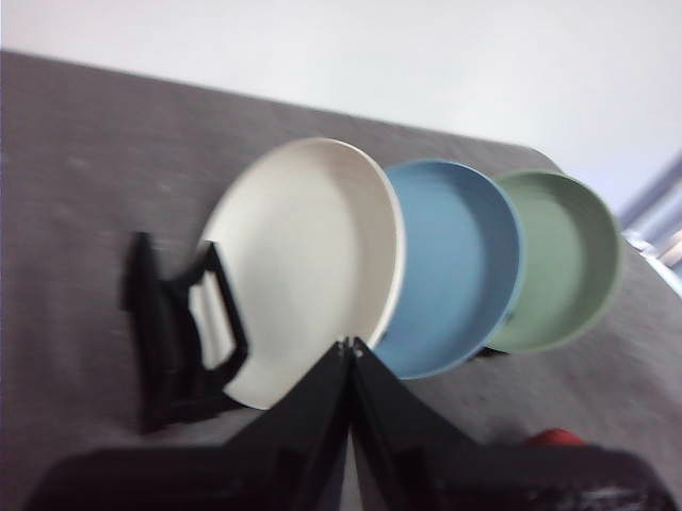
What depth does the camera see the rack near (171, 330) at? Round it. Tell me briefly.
I'd estimate 0.32 m.
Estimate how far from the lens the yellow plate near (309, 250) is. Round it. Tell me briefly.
Approximately 0.38 m.
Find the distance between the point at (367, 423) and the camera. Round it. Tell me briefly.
I'd say 0.09 m.
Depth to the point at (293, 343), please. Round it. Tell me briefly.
Depth: 0.36 m.
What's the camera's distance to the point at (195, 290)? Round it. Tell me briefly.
That's 0.42 m.
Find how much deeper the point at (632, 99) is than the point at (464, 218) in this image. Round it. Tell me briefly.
Close to 0.60 m.
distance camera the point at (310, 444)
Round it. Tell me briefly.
It's about 0.08 m away.
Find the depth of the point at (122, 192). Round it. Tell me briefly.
I'd say 0.49 m.
